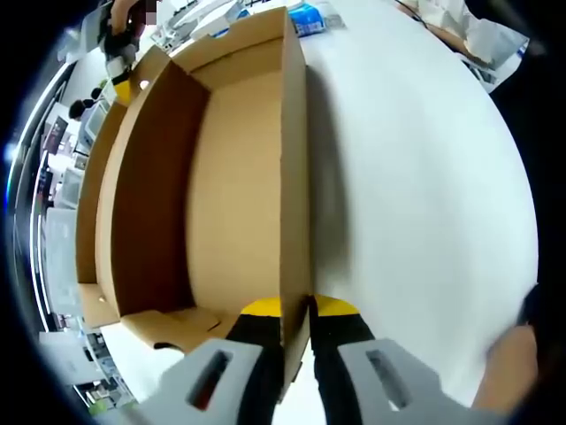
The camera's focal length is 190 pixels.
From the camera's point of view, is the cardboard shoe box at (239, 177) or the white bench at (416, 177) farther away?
the cardboard shoe box

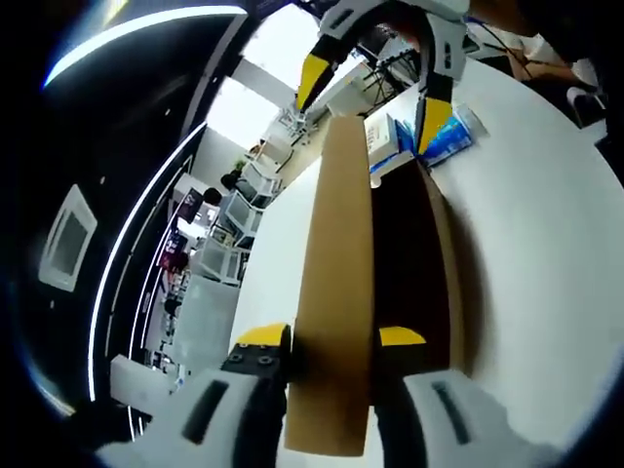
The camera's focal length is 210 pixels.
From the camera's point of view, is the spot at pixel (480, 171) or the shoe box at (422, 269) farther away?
the spot at pixel (480, 171)

